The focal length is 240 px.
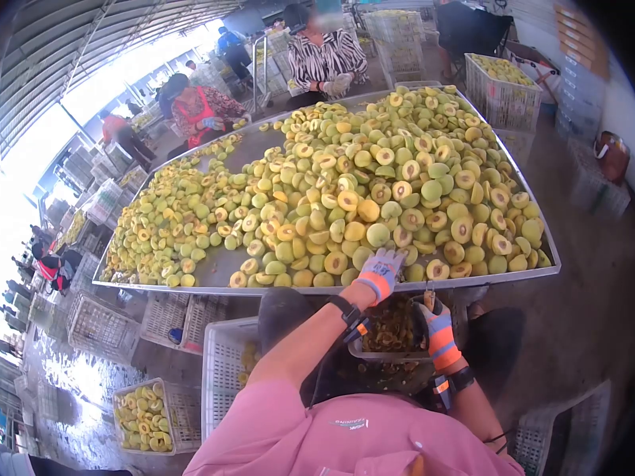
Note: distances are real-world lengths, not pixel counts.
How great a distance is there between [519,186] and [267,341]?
0.93 meters

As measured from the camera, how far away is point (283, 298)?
1.687ft

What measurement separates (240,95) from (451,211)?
15.496 ft

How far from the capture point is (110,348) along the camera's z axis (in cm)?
124.0

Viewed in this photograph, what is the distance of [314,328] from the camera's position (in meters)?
0.41

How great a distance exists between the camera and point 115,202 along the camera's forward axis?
2394 mm

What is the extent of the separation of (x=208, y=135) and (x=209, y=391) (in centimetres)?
184.1

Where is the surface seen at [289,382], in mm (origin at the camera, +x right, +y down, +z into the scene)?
(-39, 223, 328)

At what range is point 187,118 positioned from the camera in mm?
1612

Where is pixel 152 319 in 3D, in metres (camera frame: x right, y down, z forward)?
(-0.908, 0.443, 1.072)

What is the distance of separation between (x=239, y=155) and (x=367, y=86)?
3.875 feet

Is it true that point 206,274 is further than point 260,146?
No

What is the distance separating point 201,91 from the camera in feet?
5.13

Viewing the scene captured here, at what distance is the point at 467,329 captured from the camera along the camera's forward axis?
1.802 ft

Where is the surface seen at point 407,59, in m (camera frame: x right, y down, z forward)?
(0.832, -1.587, 1.627)

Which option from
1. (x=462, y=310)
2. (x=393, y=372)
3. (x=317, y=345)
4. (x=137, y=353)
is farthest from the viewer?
(x=137, y=353)

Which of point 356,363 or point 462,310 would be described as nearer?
point 462,310

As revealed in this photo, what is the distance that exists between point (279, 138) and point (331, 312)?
1.19m

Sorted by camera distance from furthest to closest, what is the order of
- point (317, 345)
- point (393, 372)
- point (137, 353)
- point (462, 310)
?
point (137, 353), point (393, 372), point (462, 310), point (317, 345)

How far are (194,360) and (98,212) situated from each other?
260.5 centimetres

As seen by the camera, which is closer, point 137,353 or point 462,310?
point 462,310

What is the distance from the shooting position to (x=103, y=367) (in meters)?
1.28

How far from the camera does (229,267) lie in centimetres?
80.0
